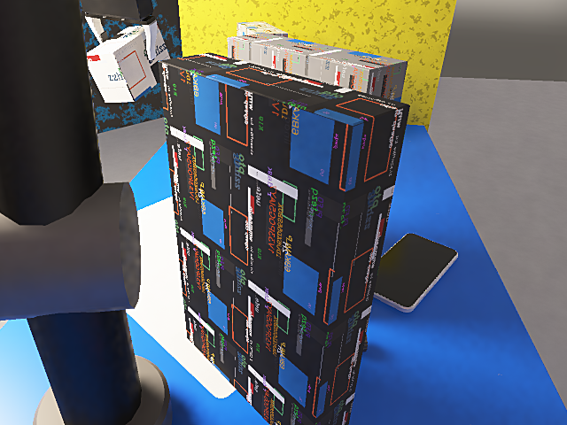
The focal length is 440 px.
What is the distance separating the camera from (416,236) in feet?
2.126

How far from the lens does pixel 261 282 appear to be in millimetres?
318

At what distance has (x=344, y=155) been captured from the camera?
22.1 cm

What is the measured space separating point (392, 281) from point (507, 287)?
1459 mm

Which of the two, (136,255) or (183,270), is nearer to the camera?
(136,255)

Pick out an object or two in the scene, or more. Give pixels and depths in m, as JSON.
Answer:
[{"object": "box", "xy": [126, 65], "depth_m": 0.619}, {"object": "phone", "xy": [411, 271], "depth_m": 0.578}]

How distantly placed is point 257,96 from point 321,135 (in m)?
0.051

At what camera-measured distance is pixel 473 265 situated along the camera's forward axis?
2.001ft

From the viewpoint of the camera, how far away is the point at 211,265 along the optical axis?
368 mm

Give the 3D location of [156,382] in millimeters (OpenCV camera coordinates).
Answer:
(-113, 151, 381)

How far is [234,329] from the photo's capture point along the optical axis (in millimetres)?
378

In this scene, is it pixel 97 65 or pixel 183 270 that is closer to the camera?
pixel 183 270

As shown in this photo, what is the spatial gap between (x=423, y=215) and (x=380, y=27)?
48.9 centimetres

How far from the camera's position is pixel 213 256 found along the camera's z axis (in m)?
0.359

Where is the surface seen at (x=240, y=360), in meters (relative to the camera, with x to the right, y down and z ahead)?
(-0.039, 0.133, 0.390)

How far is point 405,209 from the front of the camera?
0.732m

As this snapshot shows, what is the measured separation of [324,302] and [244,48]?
0.319m

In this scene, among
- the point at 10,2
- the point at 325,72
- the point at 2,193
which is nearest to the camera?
the point at 10,2
